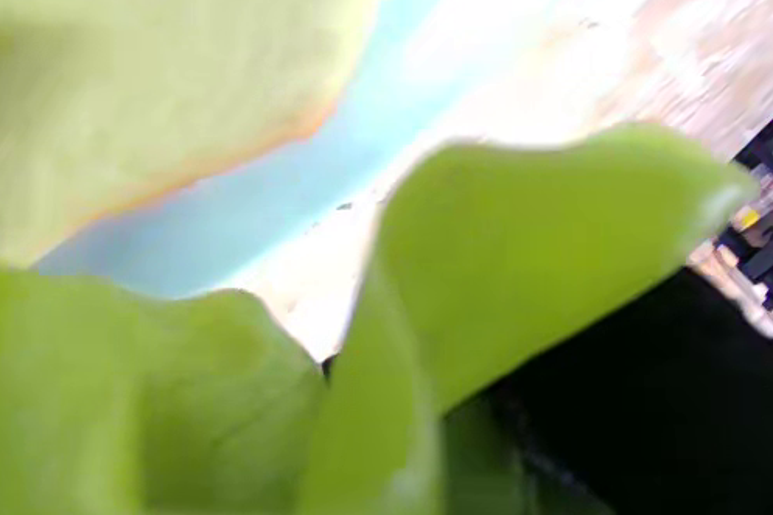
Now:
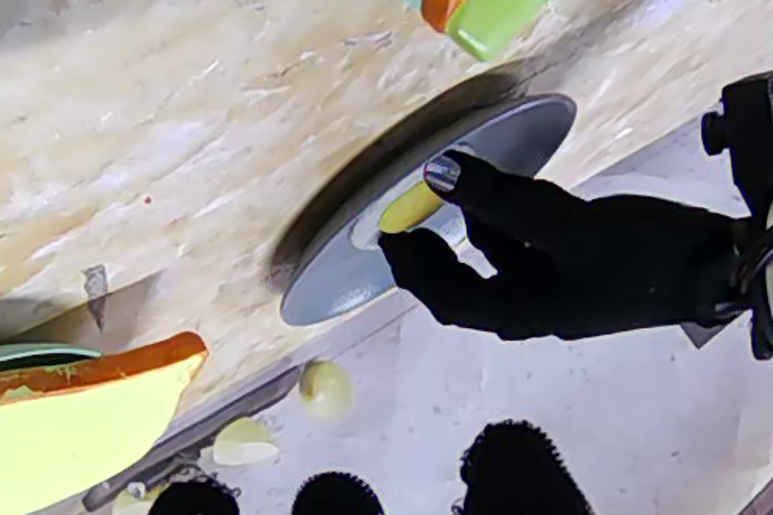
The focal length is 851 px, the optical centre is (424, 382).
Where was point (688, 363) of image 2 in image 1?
out of view
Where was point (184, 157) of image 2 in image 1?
out of view
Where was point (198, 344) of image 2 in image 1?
out of view
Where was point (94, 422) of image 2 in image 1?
out of view
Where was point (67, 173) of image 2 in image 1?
out of view
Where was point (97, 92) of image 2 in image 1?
out of view
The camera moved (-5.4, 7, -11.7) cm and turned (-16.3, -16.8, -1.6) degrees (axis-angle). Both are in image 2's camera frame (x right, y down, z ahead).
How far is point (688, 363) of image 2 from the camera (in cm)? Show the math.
Same point in image 1: out of view, so can't triangulate
Estimated depth: about 77.7 cm
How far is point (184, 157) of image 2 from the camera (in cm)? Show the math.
Same point in image 1: out of view, so can't triangulate
Estimated depth: about 26.6 cm
